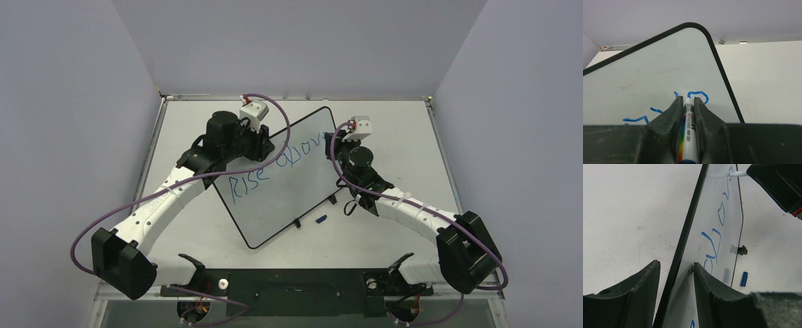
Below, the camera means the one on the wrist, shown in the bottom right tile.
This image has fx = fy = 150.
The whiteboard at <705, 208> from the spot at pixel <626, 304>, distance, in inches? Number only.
5.1
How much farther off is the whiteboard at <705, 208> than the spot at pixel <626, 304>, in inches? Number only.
4.1
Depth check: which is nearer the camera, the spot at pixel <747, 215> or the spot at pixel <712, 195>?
spot at pixel <712, 195>
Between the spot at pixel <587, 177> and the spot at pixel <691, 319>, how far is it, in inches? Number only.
18.5
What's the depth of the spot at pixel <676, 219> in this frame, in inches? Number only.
16.6
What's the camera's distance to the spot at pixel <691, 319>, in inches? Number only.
6.7
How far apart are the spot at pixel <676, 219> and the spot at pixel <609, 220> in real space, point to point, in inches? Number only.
7.2
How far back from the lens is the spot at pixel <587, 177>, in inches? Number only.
15.8
